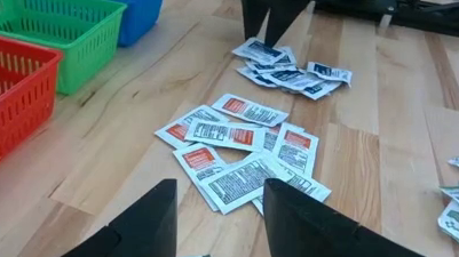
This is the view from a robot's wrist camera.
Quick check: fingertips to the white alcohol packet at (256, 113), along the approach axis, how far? 225 millimeters.
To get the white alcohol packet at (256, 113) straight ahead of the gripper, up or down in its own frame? Down.
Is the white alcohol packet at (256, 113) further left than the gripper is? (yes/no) no
